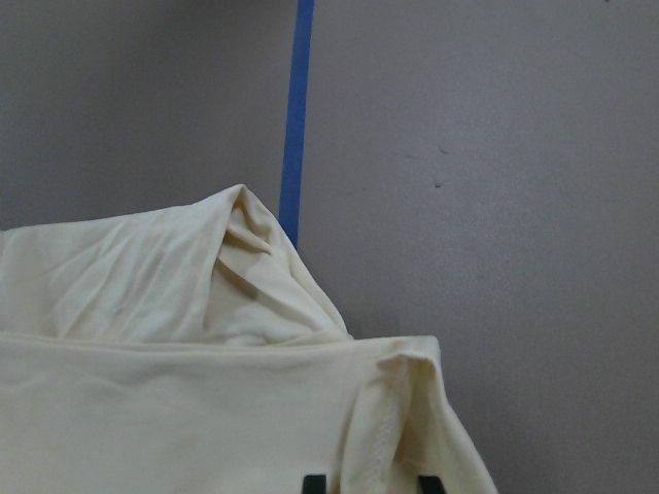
(1) quick q: the spot at <183, 95> farther from cam than the spot at <546, 260>? (yes/no)
Solution: yes
